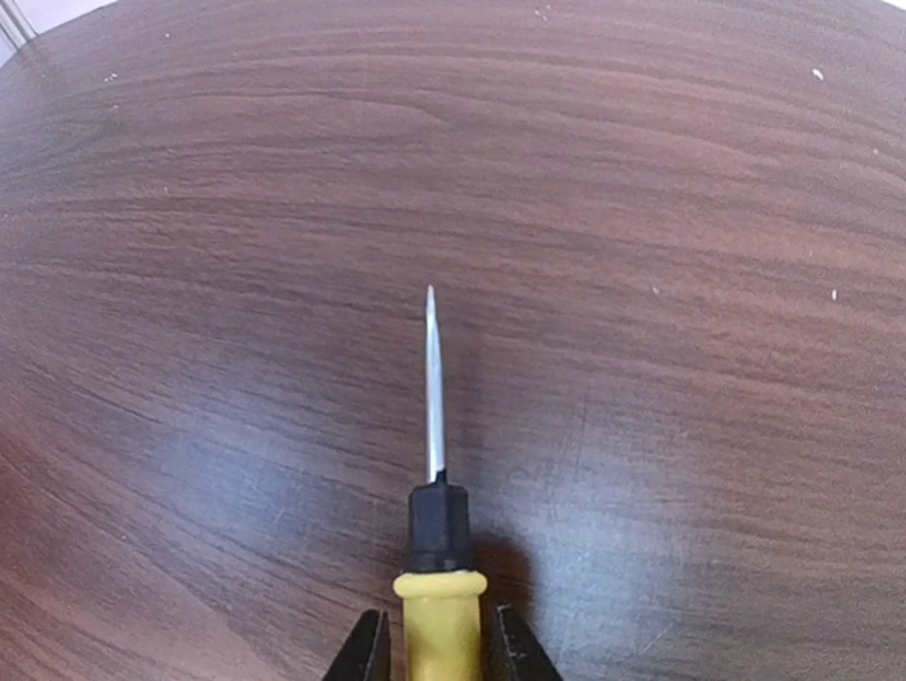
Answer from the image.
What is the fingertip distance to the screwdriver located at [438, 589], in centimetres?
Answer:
Close to 1.5 centimetres.
